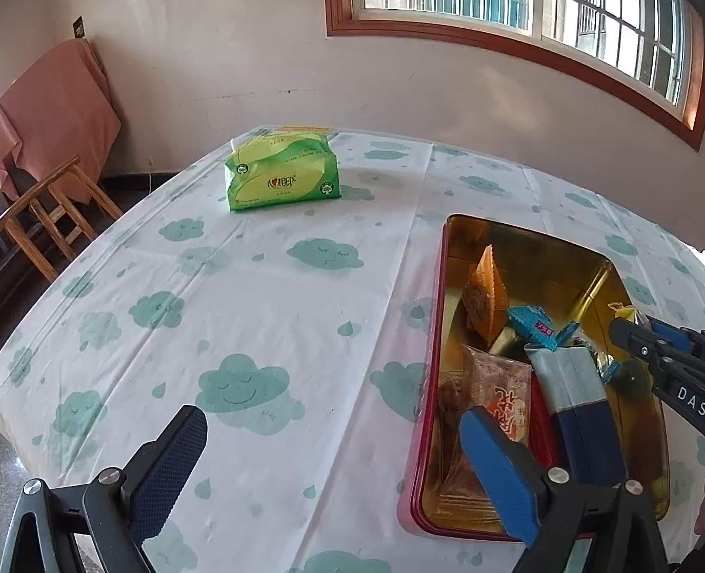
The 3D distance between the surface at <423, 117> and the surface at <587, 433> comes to 117.7cm.
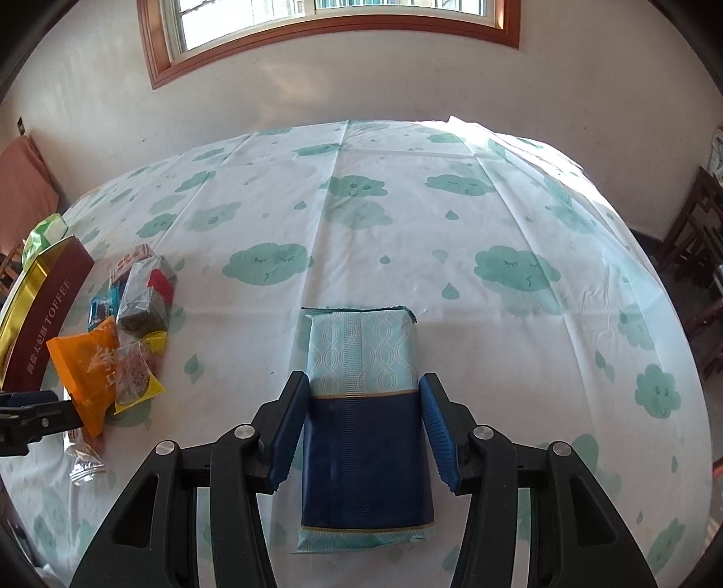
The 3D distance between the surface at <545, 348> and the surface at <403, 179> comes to 20.5cm.
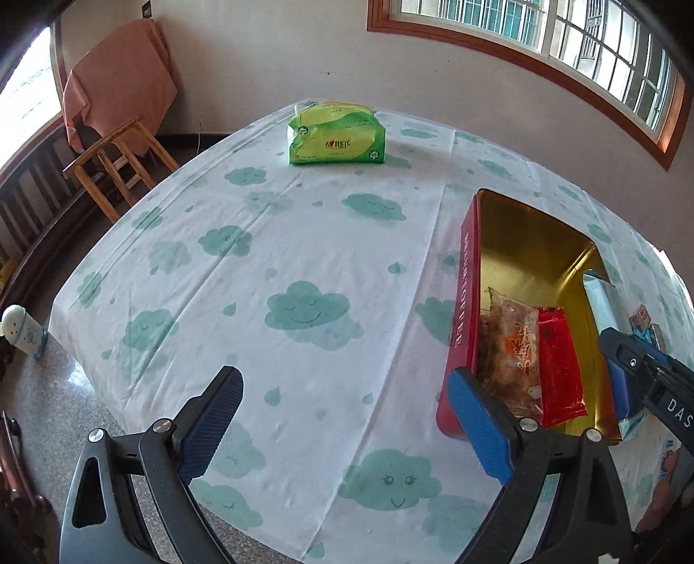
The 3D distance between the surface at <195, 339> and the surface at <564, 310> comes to 34.4cm.
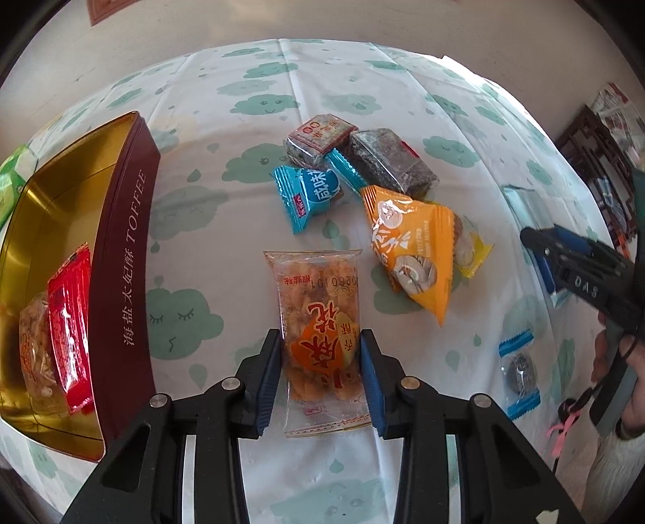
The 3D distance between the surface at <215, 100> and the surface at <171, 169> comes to 10.8cm.
